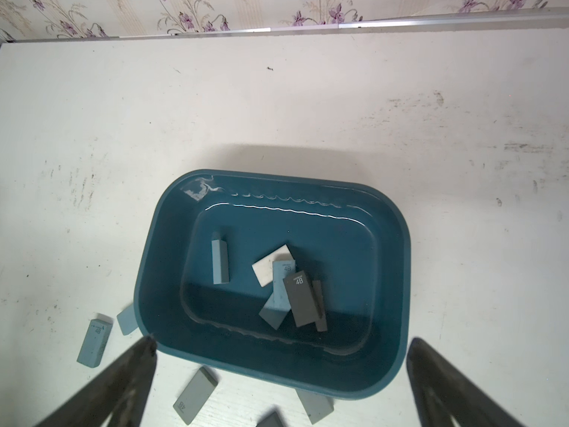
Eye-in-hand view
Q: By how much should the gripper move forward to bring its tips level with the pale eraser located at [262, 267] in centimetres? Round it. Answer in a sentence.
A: The approach-axis offset between the TCP and the pale eraser located at [262, 267] is 16 centimetres.
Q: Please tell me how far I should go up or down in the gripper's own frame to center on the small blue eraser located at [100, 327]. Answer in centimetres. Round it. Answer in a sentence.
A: The up/down move of the end effector in its own frame that lines it up with the small blue eraser located at [100, 327] is 16 centimetres down.
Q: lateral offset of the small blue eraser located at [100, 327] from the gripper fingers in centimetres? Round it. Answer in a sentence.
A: Relative to the jaws, the side-to-side position of the small blue eraser located at [100, 327] is 21 centimetres left.
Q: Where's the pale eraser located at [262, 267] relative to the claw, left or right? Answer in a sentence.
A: The pale eraser located at [262, 267] is positioned to the gripper's left.
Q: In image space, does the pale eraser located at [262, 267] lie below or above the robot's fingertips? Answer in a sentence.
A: The pale eraser located at [262, 267] appears above the robot's fingertips in the image.
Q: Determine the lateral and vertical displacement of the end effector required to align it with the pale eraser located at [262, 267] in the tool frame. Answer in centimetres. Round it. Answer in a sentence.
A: To line the gripper up with the pale eraser located at [262, 267] in its own frame, it should move 2 centimetres left and 9 centimetres down.
